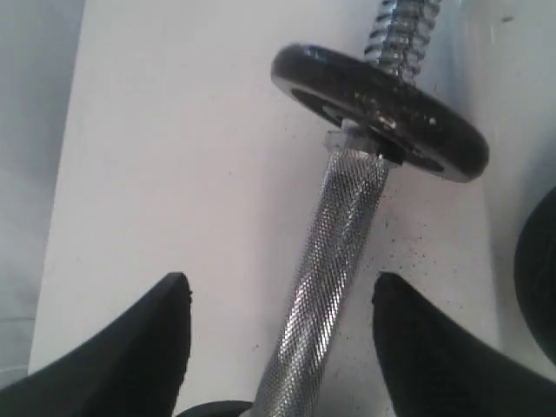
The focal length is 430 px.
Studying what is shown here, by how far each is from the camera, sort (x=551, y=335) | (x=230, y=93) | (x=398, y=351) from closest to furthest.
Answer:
(x=398, y=351) → (x=551, y=335) → (x=230, y=93)

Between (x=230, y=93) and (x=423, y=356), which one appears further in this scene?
(x=230, y=93)

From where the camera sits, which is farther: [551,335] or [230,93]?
[230,93]

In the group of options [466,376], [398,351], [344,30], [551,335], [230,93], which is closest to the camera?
[466,376]

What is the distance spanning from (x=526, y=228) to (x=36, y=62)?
462mm

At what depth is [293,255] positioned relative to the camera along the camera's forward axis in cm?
24.4

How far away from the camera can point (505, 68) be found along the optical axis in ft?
0.631

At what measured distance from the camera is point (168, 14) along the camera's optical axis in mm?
370

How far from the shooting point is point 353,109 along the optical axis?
133mm

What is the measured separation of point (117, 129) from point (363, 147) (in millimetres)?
286

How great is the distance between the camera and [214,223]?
28.8 centimetres

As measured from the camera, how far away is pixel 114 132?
1.265 ft

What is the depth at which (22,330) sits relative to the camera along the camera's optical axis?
0.421m

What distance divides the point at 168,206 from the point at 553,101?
246 mm

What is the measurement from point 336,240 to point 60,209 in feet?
1.131

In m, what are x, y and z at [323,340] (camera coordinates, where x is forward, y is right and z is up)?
(0.165, 0.018, -0.058)

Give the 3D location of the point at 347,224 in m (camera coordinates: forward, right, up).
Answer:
(0.164, 0.027, -0.014)

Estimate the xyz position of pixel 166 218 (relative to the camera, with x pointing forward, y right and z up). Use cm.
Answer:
(31.9, -8.2, -2.2)

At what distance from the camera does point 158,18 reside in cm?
37.9

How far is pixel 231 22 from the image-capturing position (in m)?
0.317

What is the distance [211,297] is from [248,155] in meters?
0.095

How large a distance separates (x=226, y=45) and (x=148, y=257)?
168 millimetres

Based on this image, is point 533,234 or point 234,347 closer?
point 533,234
